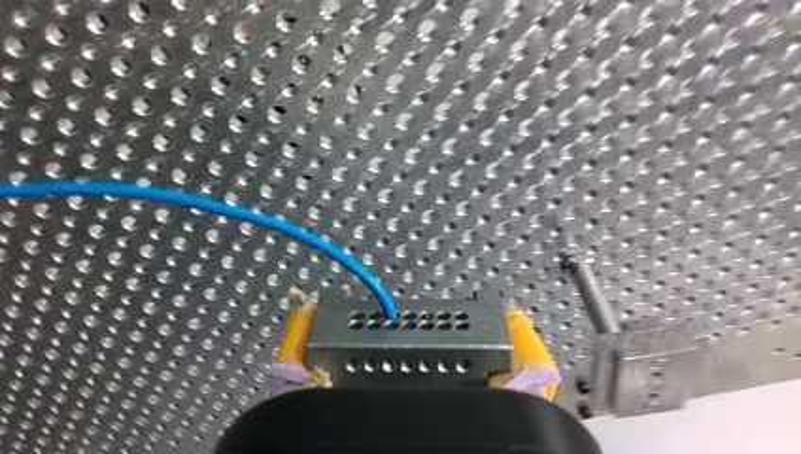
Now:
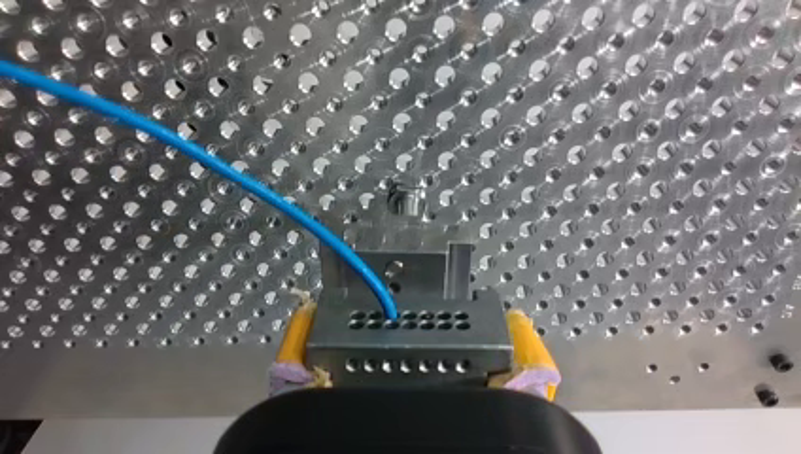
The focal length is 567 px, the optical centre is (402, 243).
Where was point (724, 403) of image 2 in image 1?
out of view
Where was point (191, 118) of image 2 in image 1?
[406, 238]
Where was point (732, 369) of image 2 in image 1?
out of view
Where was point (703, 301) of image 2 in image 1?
out of view
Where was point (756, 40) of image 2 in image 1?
out of view
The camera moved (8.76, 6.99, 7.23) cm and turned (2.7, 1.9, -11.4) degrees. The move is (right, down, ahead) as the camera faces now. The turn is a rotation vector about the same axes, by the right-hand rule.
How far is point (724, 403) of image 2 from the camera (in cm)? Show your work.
Same point in image 1: out of view, so can't triangulate
Depth by eye ≈ 36.6 cm
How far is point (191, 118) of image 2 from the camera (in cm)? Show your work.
Same point in image 1: (406, 238)
Lens distortion: small
Without the rotation = (406, 238) rotated by (-2.7, -1.9, 11.4) degrees = (386, 264)
Shift in x = 386 - 191 = 195 px
Pixels from centre = 386 - 402 = -16 px
Depth = (focal length * move right - pixels from centre * move ahead) / shift = (567 * 8.76 - (-16) * 7.23) / 195 = (4966.92 - (-115.68)) / 195 = 5082.6 / 195 = 26.1 cm
